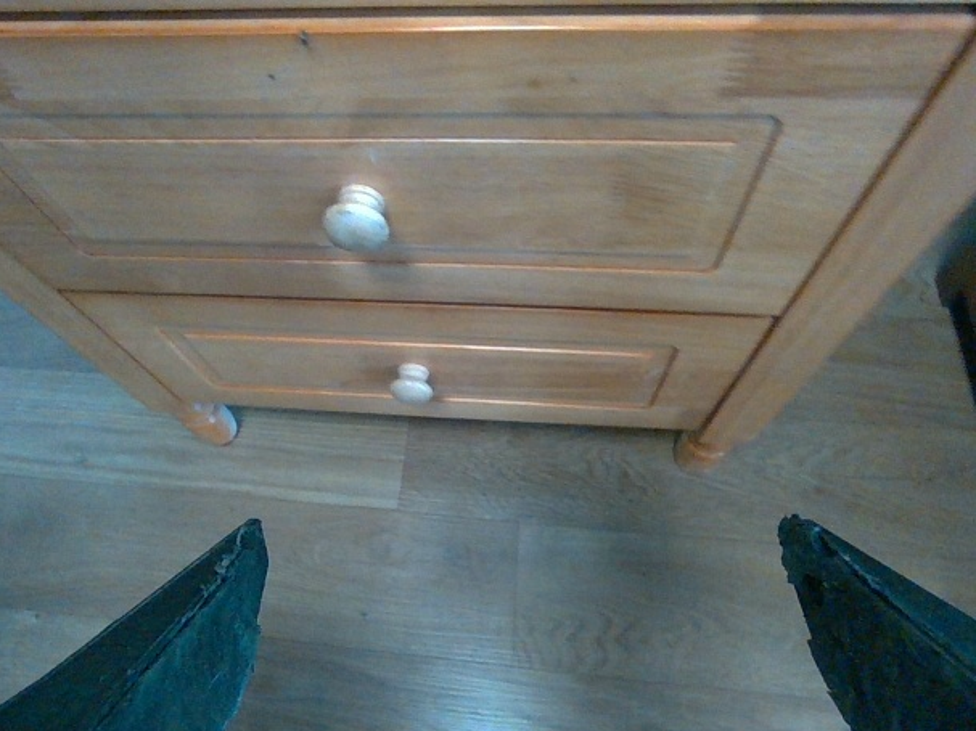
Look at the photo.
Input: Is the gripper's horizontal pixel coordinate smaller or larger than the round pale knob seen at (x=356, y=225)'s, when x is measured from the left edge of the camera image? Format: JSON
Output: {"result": "larger"}
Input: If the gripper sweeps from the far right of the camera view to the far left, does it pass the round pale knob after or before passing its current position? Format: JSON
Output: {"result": "after"}
